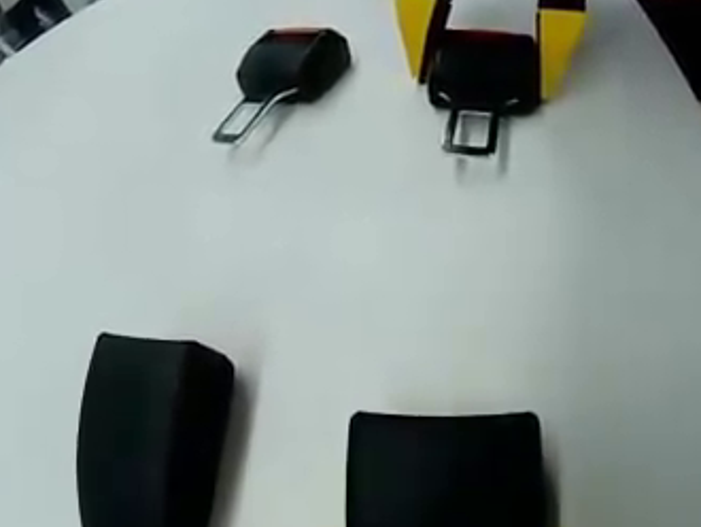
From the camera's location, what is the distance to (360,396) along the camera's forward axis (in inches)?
5.55

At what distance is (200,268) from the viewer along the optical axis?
0.184 meters

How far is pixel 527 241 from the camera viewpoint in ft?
0.514

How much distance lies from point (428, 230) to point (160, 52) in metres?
0.292

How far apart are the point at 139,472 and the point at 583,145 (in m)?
0.211

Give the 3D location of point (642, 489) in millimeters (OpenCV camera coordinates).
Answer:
(87, 68, 103)

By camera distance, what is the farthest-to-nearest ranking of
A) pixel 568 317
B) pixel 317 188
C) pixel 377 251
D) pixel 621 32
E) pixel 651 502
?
pixel 621 32 → pixel 317 188 → pixel 377 251 → pixel 568 317 → pixel 651 502

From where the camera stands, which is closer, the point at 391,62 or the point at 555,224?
the point at 555,224

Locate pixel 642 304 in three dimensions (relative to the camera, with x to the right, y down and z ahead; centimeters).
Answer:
(10.1, 1.2, 13.4)

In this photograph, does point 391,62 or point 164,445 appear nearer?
point 164,445

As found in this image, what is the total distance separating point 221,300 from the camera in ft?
0.566

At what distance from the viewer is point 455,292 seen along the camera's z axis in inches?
6.00

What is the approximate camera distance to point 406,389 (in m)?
0.139

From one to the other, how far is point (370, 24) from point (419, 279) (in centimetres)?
19.3

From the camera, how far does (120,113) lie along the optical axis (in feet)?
0.912

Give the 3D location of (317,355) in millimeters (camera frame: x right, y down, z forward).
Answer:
(-12, 31, 152)

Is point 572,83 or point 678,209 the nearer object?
point 678,209

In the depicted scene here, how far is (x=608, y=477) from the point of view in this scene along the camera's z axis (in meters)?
0.108

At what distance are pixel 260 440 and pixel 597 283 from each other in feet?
0.424

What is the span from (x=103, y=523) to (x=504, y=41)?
25.2cm

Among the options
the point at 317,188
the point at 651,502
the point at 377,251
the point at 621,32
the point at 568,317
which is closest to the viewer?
the point at 651,502

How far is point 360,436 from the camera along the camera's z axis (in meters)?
0.111

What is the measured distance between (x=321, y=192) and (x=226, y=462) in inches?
4.43
